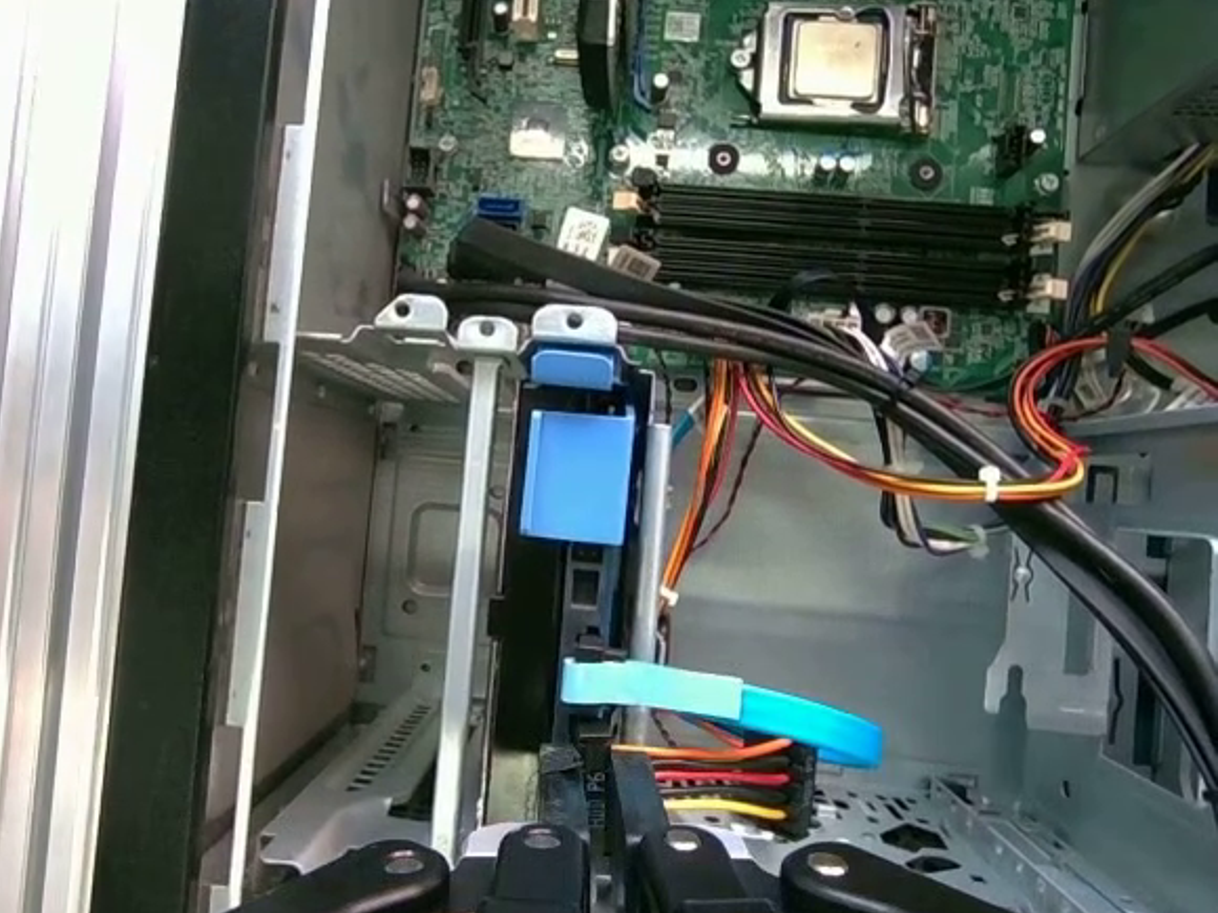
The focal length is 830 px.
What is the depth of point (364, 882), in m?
0.10
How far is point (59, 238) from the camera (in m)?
0.34
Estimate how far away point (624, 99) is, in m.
0.32
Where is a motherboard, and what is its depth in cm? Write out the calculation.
Pixel: (813, 124)
Edges: (411, 140), (1063, 168)
Size in the image = sqrt((1063 - 411)**2 + (168 - 140)**2) = 653 px
Physical size ~ 24.8 cm
Distance from the camera = focal length * physical size / size in the image = 830 * 24.8 / 653 = 31.5 cm
